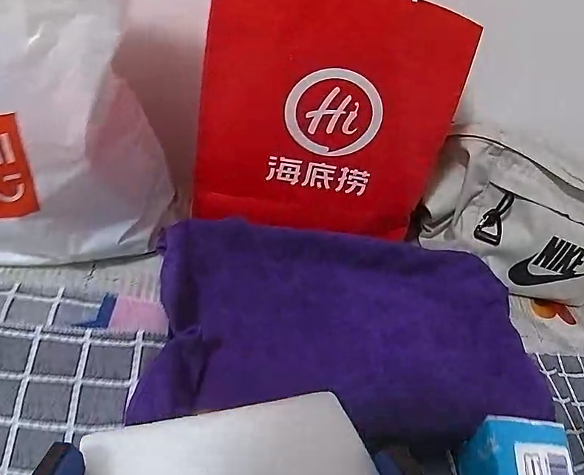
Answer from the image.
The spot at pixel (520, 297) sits 21 in from the camera.
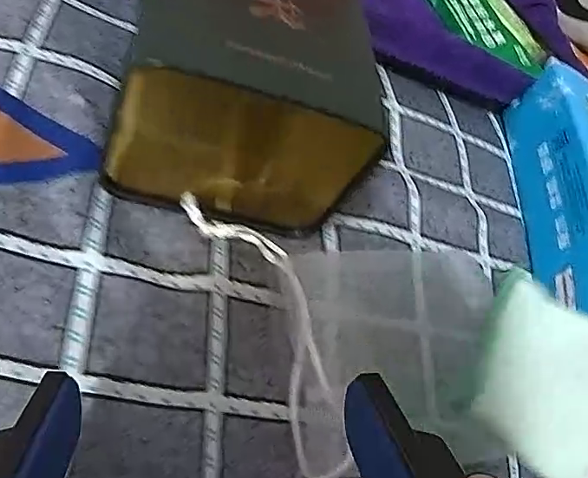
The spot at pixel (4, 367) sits 5 in from the camera.
